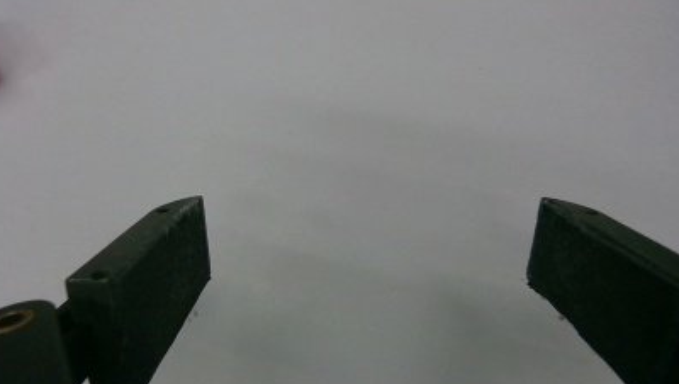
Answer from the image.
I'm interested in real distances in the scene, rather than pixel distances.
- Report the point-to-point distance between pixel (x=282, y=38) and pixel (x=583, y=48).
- 0.154m
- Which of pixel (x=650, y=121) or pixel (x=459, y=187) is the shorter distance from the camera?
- Pixel (x=459, y=187)
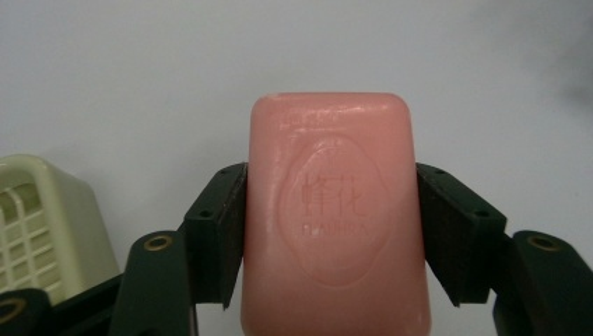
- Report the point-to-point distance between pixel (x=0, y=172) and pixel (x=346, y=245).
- 0.167m
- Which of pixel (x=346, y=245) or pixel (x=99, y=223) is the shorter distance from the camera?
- Pixel (x=346, y=245)
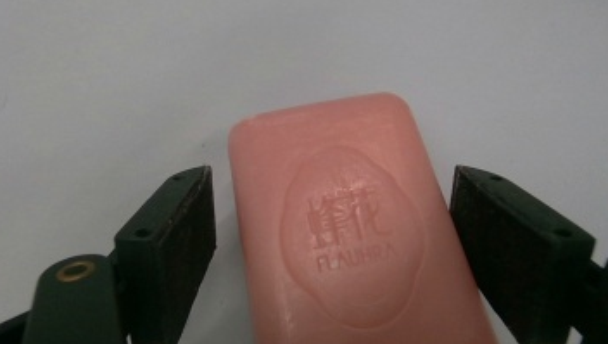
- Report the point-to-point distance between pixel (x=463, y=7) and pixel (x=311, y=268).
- 0.130m
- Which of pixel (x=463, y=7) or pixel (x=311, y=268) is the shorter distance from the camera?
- Pixel (x=311, y=268)
